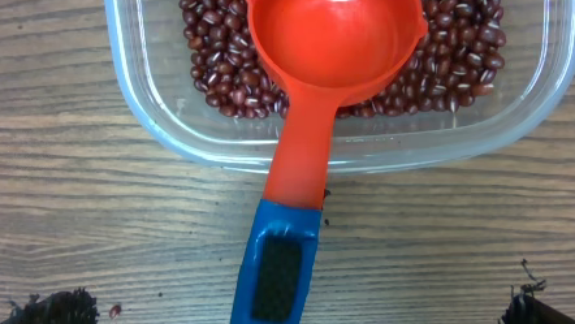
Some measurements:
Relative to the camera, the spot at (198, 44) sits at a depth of 19 cm.
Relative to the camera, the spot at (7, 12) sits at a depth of 22 cm.
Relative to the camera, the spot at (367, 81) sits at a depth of 16 cm.
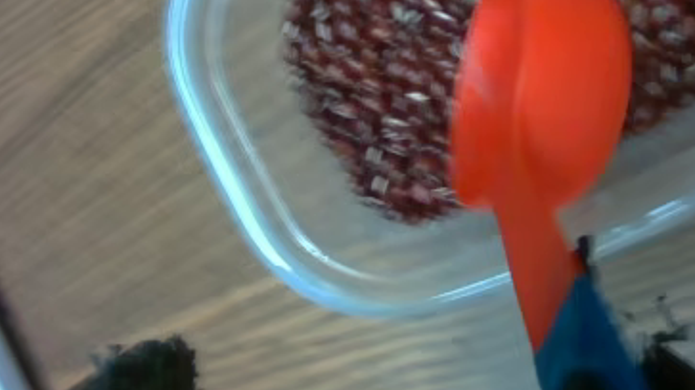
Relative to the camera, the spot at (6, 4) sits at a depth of 28 cm.
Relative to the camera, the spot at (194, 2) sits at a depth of 16 cm.
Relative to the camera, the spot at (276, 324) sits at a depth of 26 cm.
